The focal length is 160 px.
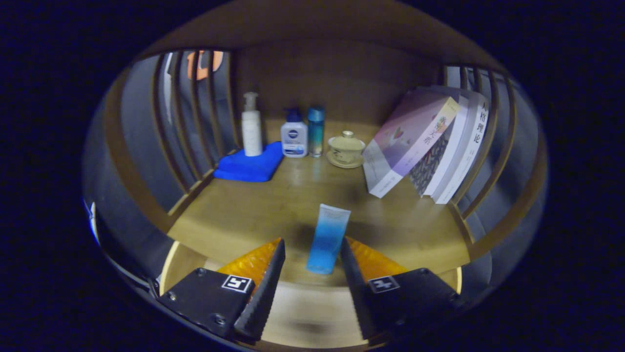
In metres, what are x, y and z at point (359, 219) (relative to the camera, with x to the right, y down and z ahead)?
(0.064, 0.072, 0.226)

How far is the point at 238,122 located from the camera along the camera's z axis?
0.362m

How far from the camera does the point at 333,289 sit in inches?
5.28

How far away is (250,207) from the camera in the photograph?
24.0cm

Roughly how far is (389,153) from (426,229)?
167 mm

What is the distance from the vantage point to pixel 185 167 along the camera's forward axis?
0.227 metres

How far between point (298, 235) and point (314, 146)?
0.250m

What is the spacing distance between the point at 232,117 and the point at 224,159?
0.139 metres

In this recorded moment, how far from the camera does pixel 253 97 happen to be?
297 mm

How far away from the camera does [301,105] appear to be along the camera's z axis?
0.333 m

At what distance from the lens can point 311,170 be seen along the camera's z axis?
33.7 centimetres

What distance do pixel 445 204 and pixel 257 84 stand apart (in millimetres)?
533

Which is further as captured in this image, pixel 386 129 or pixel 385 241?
pixel 386 129

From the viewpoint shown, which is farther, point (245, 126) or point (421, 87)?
point (245, 126)

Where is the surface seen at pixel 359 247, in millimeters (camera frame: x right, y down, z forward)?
(37, 68, 119)

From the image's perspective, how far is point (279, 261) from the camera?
0.109 meters

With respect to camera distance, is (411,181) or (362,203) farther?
(411,181)

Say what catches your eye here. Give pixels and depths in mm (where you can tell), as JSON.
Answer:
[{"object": "tall white pump bottle", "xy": [251, 125], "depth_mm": 329}, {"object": "blue-and-white tube", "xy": [327, 239]}, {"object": "slatted side rail", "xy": [503, 160]}, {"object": "saucer", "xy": [345, 164], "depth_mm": 336}, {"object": "blue cap", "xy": [294, 116], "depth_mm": 313}, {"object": "folded blue cloth", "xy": [250, 165], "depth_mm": 302}]
